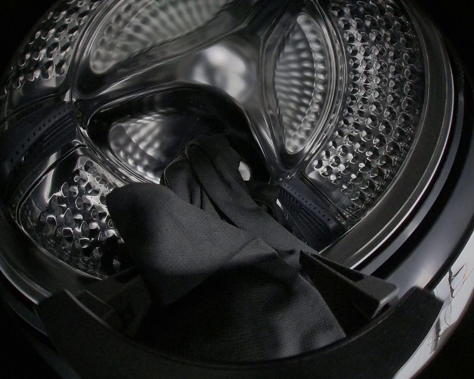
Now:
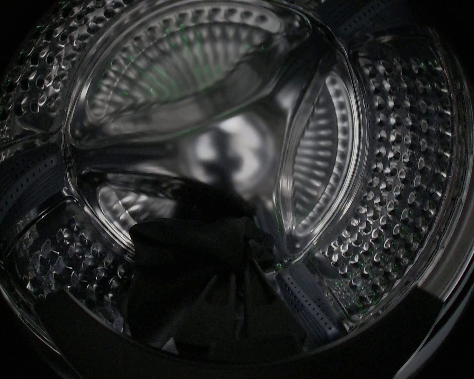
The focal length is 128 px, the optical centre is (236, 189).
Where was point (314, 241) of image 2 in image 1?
[306, 157]
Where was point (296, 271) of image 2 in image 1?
[292, 182]
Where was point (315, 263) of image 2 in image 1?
[308, 176]
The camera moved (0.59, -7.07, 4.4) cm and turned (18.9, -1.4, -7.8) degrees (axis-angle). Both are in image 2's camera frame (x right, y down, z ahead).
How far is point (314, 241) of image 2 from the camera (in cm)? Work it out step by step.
Match in image 1: (306, 157)
Lens distortion: too large to triangulate
Depth: about 22.6 cm
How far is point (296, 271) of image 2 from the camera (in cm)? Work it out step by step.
Match in image 1: (292, 182)
Lens distortion: too large to triangulate
Depth: about 21.0 cm
